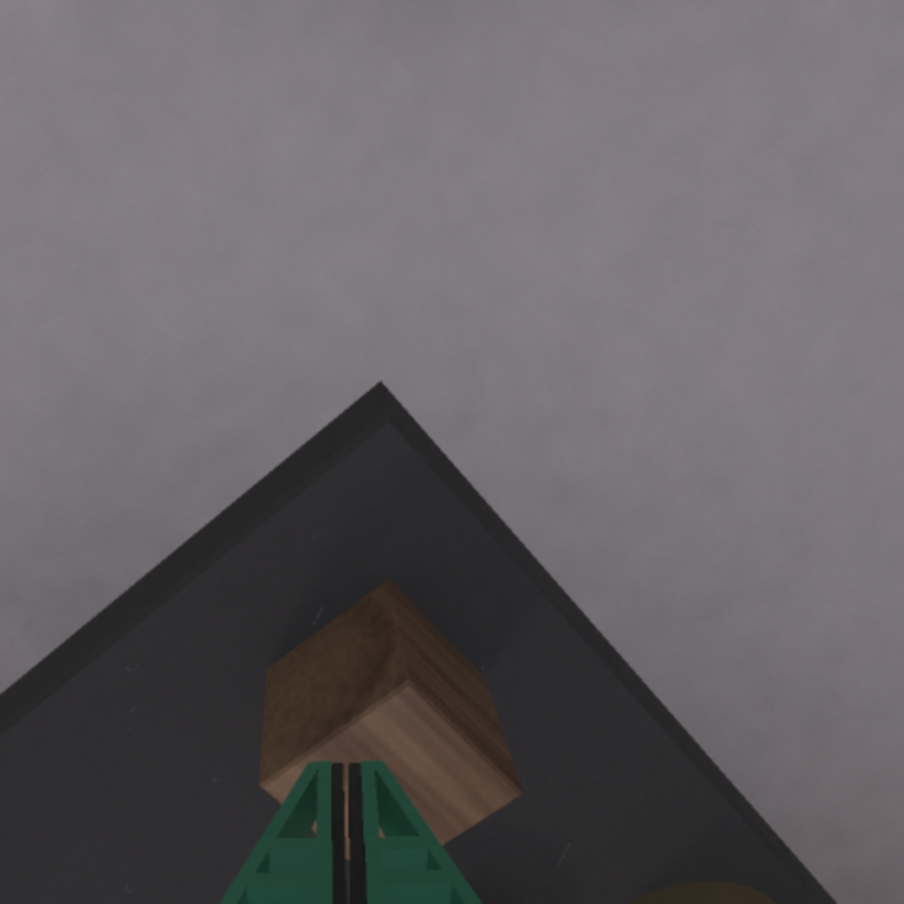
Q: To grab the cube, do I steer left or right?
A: right
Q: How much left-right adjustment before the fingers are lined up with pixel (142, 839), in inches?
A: 2.5 to the left
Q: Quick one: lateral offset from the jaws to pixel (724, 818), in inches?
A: 5.0 to the right
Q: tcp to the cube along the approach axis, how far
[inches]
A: 1.6
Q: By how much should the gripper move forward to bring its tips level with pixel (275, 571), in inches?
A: 3.4
